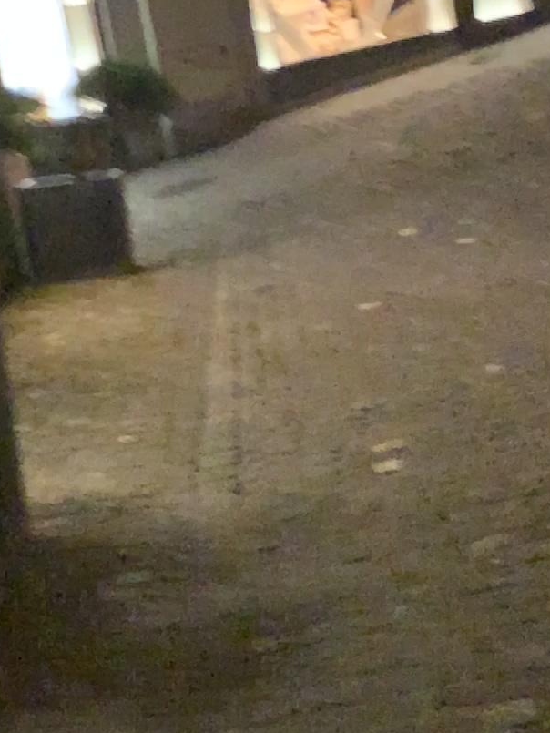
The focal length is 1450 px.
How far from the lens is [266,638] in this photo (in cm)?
308

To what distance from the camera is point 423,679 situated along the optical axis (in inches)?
108

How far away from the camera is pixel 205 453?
14.7 ft

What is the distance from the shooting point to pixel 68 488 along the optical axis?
4345 mm

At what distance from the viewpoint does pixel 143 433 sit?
4812 millimetres

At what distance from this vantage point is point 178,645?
313 centimetres

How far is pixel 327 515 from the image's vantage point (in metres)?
3.76
